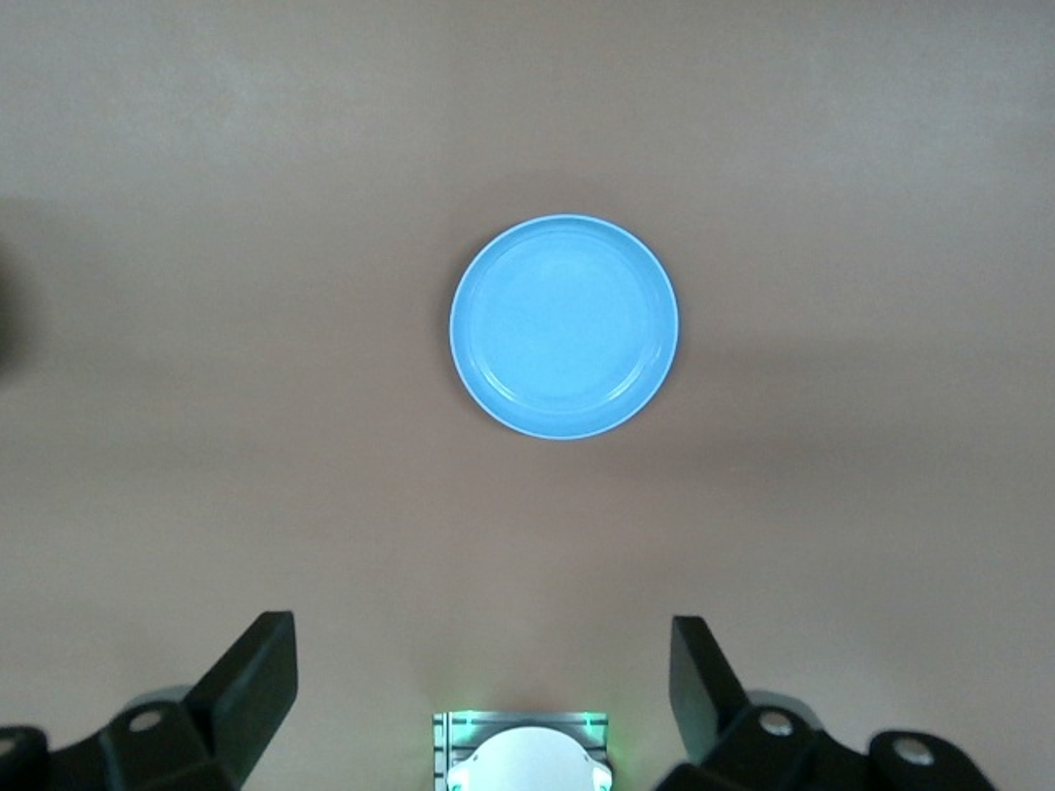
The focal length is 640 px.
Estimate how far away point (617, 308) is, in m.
0.562
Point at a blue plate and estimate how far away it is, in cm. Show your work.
Position in the image: (566, 308)
Edges: (450, 327), (676, 327)
Size in the image = 676 - 450 = 226 px
Physical size ≈ 19.7 cm
Depth = focal length · physical size / size in the image = 640 · 19.7 / 226 = 55.8 cm
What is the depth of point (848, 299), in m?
0.573
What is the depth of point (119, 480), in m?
0.609
